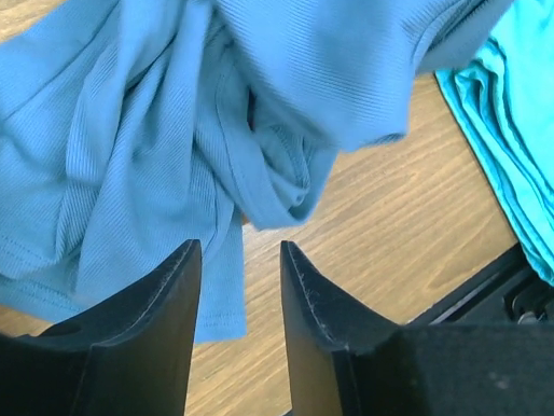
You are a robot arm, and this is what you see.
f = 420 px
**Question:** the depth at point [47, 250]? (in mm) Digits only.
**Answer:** 218

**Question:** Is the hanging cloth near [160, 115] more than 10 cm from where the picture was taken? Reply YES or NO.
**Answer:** YES.

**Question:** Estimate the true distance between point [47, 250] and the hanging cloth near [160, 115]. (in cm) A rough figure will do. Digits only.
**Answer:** 9

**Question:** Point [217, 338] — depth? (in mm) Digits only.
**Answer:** 267

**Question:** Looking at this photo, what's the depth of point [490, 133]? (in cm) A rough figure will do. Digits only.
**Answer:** 35

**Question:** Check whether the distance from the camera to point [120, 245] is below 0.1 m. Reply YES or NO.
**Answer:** NO.

